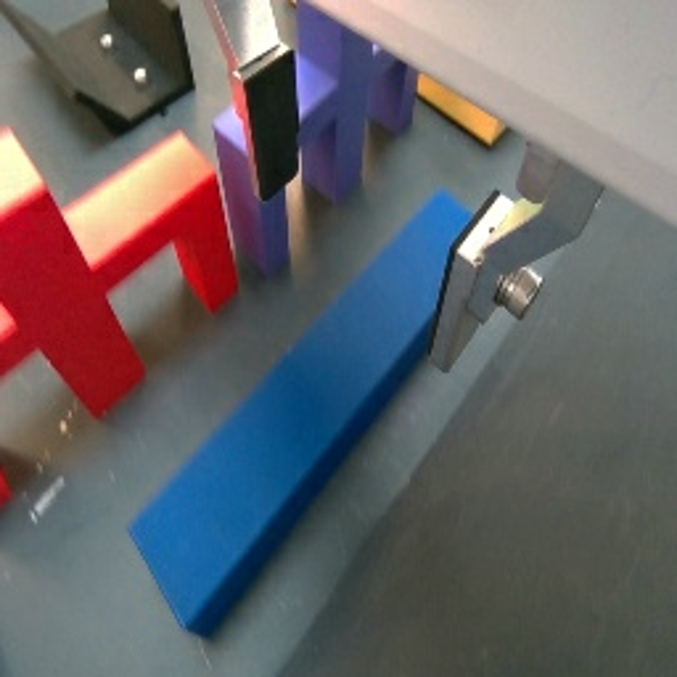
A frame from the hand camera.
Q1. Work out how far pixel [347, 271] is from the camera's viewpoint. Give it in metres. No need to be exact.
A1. 0.25 metres

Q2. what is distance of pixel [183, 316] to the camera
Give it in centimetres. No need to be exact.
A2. 24 centimetres

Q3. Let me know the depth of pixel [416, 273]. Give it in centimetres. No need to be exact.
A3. 21 centimetres

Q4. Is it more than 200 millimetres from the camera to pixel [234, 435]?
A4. No

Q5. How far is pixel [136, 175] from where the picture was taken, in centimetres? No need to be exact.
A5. 19 centimetres

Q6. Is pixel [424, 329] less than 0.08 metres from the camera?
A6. No

